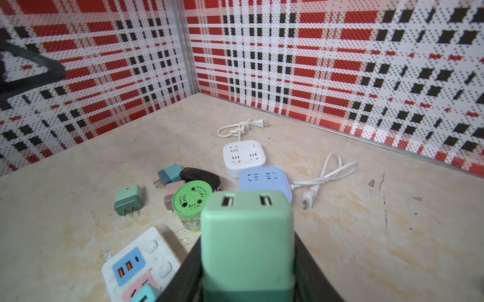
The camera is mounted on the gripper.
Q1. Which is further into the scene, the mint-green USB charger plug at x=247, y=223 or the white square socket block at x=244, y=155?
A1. The white square socket block is further.

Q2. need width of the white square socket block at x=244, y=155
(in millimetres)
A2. The white square socket block at x=244, y=155: about 98 millimeters.

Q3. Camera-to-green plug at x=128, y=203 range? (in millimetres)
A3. I'd say 319 millimeters.

